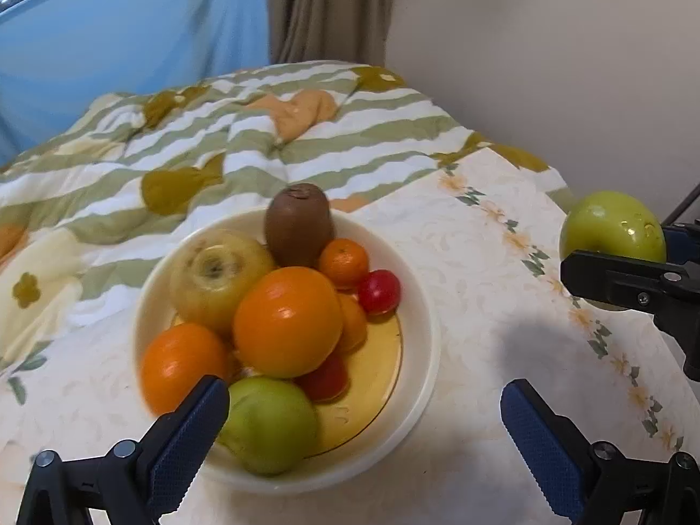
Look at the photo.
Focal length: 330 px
At a 1.4 centimetres opening, is the red fruit at pixel (379, 292) too wide for the gripper fingers? Reply YES or NO. -> YES
So to get the green fruit at pixel (271, 426) to the red fruit at pixel (379, 292), are we moving it closer to the camera or farther from the camera? -> Farther
In camera-relative terms, what left/right, up/down and forward/back movement carries the green fruit at pixel (271, 426) to the position of the white bowl at pixel (349, 460)? -> 3.6 centimetres to the right, 2.4 centimetres down and 1.3 centimetres forward
For the green fruit at pixel (271, 426), the stationary target, which direction must the red fruit at pixel (379, 292) be moved horizontally in the image? -> Left
